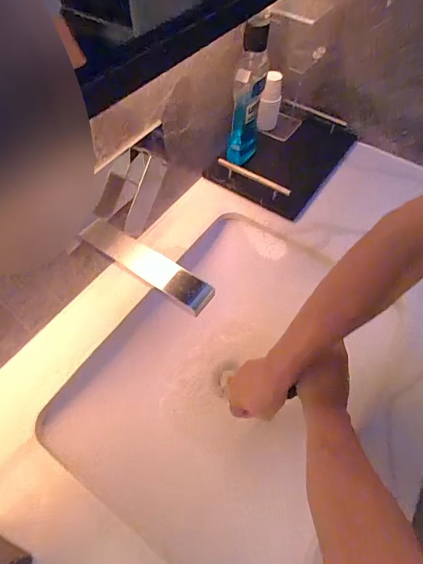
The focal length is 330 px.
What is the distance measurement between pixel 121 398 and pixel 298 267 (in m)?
0.378

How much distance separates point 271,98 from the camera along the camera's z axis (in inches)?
25.82

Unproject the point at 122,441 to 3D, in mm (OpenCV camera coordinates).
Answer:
(-125, 224, 456)

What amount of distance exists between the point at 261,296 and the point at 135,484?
366 millimetres

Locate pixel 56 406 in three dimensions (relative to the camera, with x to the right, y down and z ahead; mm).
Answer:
(-206, 165, 431)

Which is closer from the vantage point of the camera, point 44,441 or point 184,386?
point 44,441

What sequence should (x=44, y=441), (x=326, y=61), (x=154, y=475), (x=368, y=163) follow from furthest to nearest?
(x=368, y=163)
(x=326, y=61)
(x=154, y=475)
(x=44, y=441)

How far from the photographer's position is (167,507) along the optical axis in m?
0.411

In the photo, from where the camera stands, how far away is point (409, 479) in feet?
1.250

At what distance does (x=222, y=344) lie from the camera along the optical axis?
60.5cm

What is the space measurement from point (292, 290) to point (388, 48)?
459 millimetres

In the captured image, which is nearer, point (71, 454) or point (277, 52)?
point (71, 454)

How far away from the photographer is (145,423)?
0.493 meters

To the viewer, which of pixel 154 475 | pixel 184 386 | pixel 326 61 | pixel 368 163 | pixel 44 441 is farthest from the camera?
pixel 368 163

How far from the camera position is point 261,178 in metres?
0.583

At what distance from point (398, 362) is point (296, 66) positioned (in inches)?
21.50

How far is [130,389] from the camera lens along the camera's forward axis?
1.673ft

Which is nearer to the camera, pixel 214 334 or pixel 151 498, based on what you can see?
pixel 151 498

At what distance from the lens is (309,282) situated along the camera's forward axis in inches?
23.64

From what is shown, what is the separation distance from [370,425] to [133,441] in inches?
12.80

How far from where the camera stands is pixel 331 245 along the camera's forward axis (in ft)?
1.904

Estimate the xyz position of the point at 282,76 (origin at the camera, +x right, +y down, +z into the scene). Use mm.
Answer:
(136, -392, 621)

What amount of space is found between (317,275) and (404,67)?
40.0 cm
